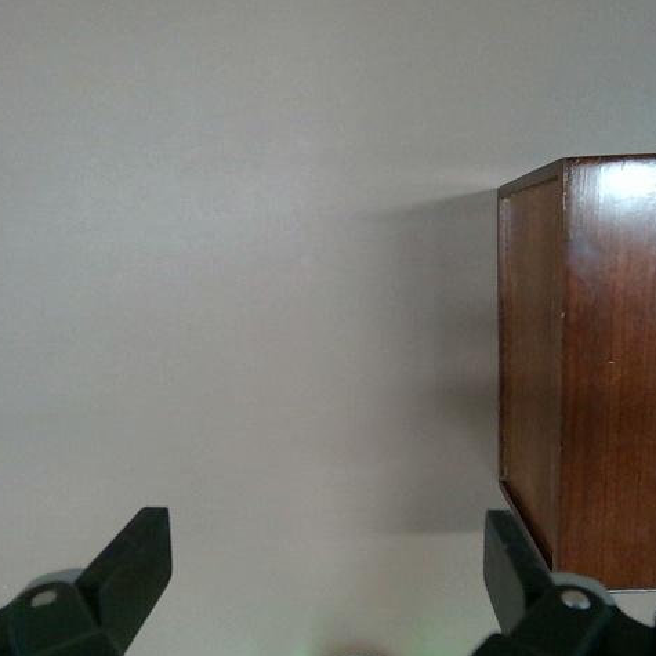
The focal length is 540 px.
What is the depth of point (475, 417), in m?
0.628
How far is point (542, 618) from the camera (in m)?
0.099
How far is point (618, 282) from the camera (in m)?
0.392
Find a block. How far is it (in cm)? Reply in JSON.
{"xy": [649, 267], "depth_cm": 39.0}
